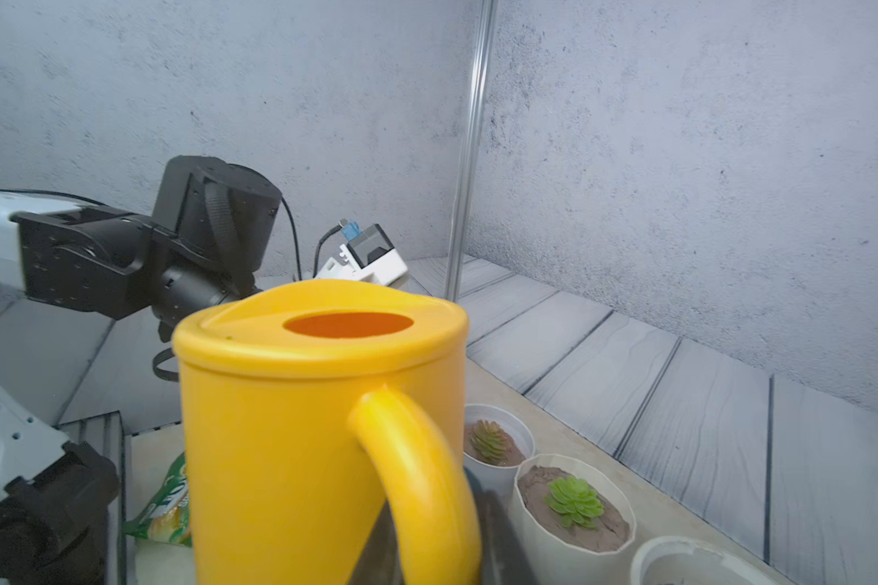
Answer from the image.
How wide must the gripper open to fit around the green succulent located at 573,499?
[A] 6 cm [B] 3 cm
[A] 6 cm

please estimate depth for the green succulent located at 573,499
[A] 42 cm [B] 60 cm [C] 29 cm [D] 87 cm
[A] 42 cm

